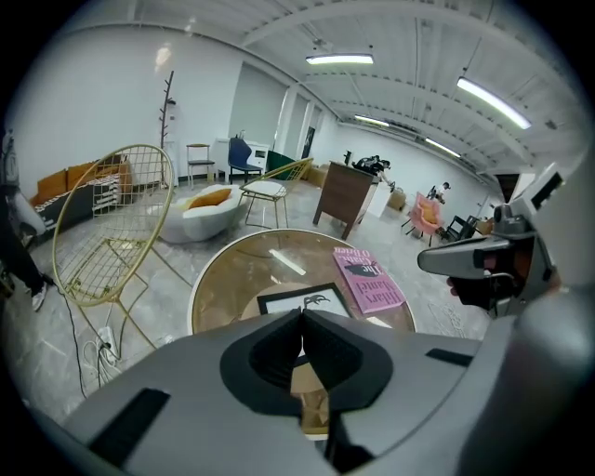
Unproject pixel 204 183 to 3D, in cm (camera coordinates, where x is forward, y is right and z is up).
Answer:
(220.9, -176.2, 102.7)

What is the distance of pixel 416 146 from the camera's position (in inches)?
135.75

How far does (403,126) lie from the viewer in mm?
3172

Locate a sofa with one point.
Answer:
(66, 181)

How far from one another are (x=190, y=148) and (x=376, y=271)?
9.949 feet

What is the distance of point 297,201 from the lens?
2.34m

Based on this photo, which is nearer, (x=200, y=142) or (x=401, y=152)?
(x=200, y=142)

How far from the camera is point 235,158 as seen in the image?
1.86 m

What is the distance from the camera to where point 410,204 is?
431.0cm

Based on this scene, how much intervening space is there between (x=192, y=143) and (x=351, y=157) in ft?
8.91

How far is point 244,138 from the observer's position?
8.872 feet

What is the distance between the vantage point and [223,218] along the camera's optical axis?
0.91 meters

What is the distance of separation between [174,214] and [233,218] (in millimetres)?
423

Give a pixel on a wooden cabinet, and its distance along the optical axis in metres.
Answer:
[344, 195], 1.388 metres

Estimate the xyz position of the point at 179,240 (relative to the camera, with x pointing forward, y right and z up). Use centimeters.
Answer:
(86.4, -89.2, -1.0)

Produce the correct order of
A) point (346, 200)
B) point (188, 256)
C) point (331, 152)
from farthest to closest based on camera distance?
1. point (331, 152)
2. point (346, 200)
3. point (188, 256)

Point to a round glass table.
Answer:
(223, 278)

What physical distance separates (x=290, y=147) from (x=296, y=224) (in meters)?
3.59

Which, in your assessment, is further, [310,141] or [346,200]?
[310,141]

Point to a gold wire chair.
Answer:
(112, 223)

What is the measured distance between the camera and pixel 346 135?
15.217ft
